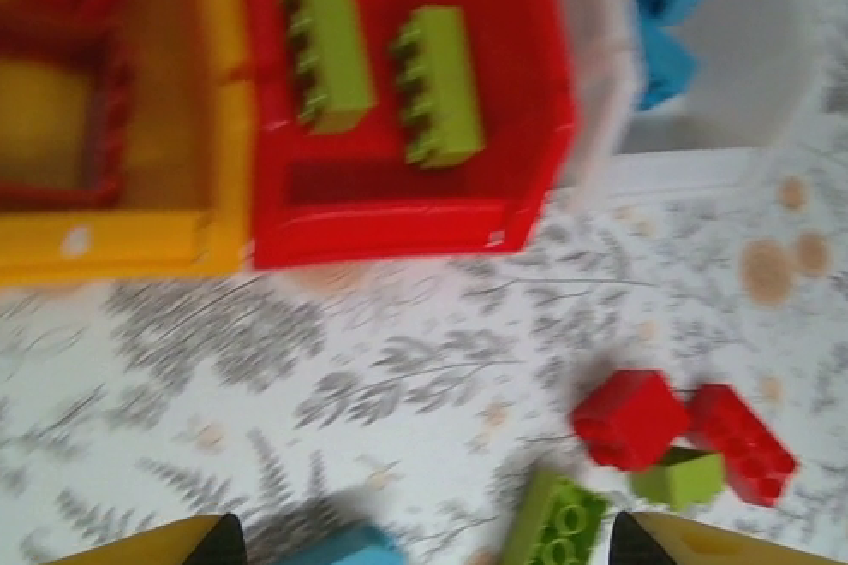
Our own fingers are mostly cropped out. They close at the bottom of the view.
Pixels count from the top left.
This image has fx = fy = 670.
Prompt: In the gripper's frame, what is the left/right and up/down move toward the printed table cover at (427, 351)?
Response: 0.1 inches to the right / 3.2 inches down

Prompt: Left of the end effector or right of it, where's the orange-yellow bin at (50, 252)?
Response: Left

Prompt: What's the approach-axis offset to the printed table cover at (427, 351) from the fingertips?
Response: 7.7 inches

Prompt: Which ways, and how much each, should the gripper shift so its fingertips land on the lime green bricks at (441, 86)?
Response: 0.3 inches to the right / 1.2 inches up / 8.8 inches forward

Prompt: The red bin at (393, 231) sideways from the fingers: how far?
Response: 0.4 inches to the left

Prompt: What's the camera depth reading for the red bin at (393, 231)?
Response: 10.3 inches

